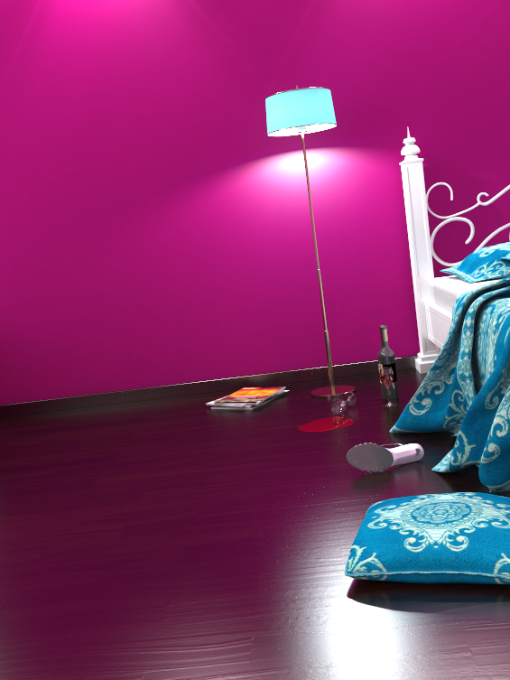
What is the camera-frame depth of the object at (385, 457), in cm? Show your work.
Edges: (346, 456), (423, 456)
Real size parallel to the image plane ≈ 23.6 cm
Size in pixels = 423 - 346 = 77 px
Focal length ≈ 800 px
Distance = focal length × real size / size in pixels = 800 × 23.6 / 77 = 245.2 cm
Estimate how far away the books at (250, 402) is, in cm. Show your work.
Edges: (206, 403), (275, 399)
Real size parallel to the image plane ≈ 31.3 cm
Size in pixels = √((275 - 206)² + (403 - 399)²) = 69 px
Distance = focal length × real size / size in pixels = 800 × 31.3 / 69 = 362.9 cm
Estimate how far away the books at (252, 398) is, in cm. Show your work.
Edges: (206, 404), (288, 391)
Real size parallel to the image plane ≈ 38.1 cm
Size in pixels = √((288 - 206)² + (404 - 391)²) = 83 px
Distance = focal length × real size / size in pixels = 800 × 38.1 / 83 = 367.2 cm
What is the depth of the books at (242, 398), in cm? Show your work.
Edges: (206, 405), (288, 391)
Real size parallel to the image plane ≈ 38.1 cm
Size in pixels = √((288 - 206)² + (405 - 391)²) = 83 px
Distance = focal length × real size / size in pixels = 800 × 38.1 / 83 = 367.2 cm
